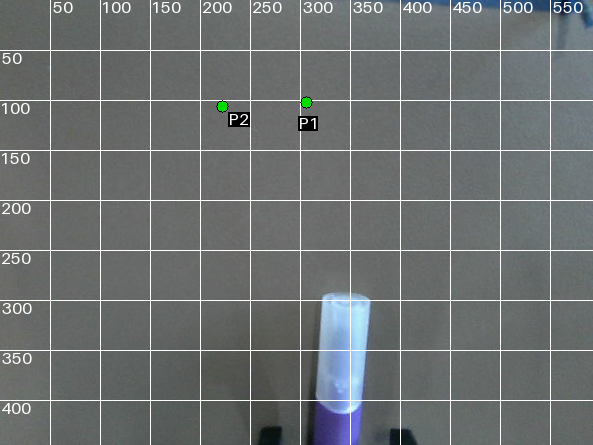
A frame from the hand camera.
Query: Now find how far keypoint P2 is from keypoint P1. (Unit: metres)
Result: 0.026 m.
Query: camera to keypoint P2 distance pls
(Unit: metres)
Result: 0.132 m.
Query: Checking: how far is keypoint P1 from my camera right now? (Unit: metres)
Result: 0.133 m.
